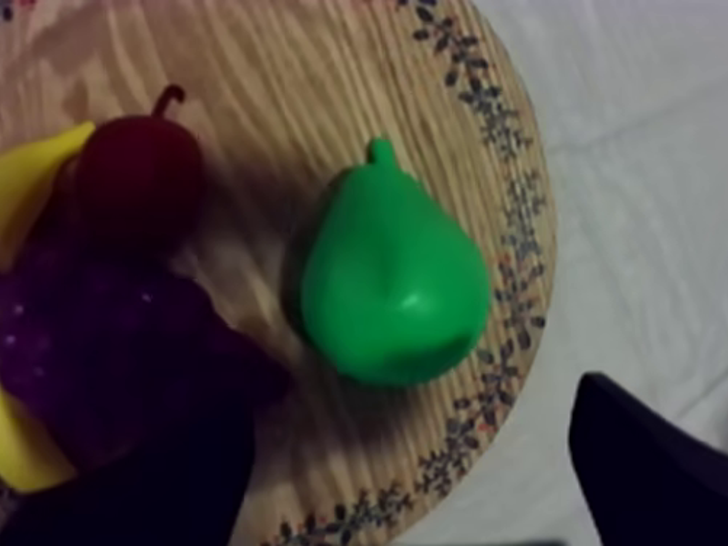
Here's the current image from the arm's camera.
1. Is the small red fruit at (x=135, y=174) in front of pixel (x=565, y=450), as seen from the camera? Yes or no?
yes
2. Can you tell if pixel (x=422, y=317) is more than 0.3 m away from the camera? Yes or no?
no
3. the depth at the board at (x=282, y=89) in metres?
0.233
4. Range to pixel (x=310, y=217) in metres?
0.237
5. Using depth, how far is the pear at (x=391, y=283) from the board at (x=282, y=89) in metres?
0.107
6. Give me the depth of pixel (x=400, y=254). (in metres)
0.184
